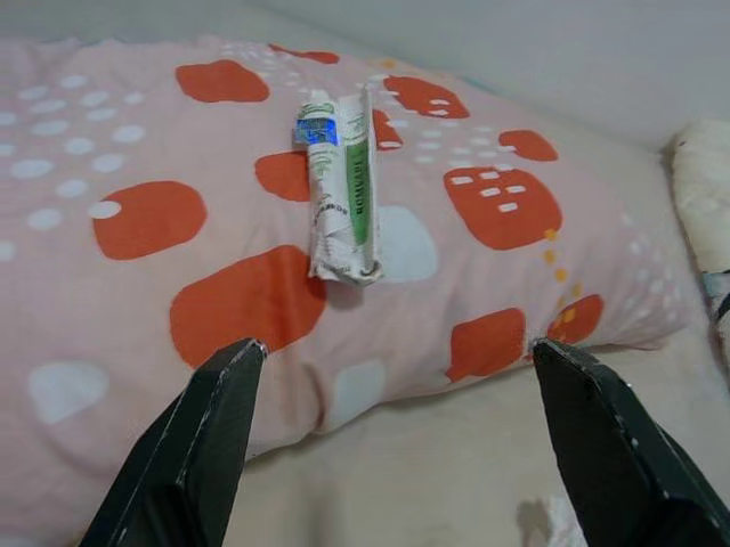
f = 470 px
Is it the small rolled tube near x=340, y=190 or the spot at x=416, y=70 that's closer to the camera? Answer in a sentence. The small rolled tube near x=340, y=190 is nearer the lens.
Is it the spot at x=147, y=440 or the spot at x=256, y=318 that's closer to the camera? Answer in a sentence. The spot at x=147, y=440 is nearer the lens.
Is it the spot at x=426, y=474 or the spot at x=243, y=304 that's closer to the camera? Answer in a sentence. The spot at x=243, y=304 is nearer the lens.
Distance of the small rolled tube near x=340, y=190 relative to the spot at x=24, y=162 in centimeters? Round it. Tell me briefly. Roughly 15 cm.
